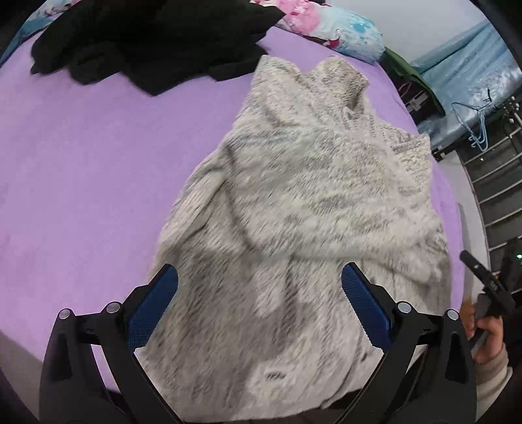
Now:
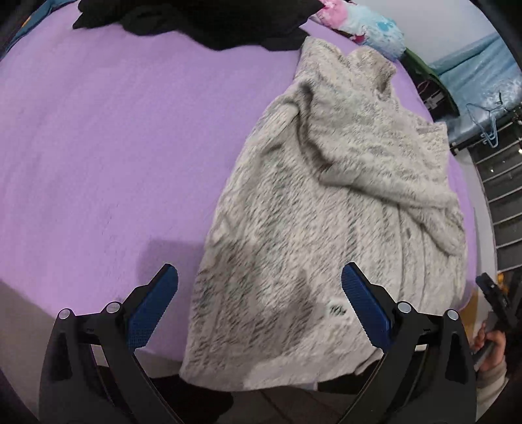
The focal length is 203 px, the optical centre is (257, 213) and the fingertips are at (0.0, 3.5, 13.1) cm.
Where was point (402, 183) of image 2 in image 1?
[359, 242]
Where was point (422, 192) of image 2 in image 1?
[388, 241]
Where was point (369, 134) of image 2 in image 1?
[323, 181]
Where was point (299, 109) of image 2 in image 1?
[224, 176]
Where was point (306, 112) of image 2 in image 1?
[232, 179]
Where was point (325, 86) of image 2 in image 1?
[257, 139]
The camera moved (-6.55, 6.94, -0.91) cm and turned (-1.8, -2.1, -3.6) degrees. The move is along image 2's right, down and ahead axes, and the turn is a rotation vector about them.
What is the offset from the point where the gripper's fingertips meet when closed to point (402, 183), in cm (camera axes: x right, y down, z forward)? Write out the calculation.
Match in image 1: (359, 242)
Lens distortion: too large to triangulate
Depth ≈ 20.3 cm
Right of the camera ≈ 18.0 cm
Down from the camera ≈ -3.7 cm
Offset = (right, down, depth) − fingertips = (18.0, -3.7, 20.3) − (0.0, 3.5, 13.1) = (18.0, -7.2, 7.2) cm
If I closed now, would that point be between the fingertips? no
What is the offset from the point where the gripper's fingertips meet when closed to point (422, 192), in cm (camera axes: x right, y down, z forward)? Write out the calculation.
Match in image 1: (388, 241)
Lens distortion: too large to triangulate
Depth ≈ 21.9 cm
Right of the camera ≈ 23.6 cm
Down from the camera ≈ -3.1 cm
Offset = (right, down, depth) − fingertips = (23.6, -3.1, 21.9) − (0.0, 3.5, 13.1) = (23.6, -6.6, 8.8) cm
If I closed now, would that point be between the fingertips? no
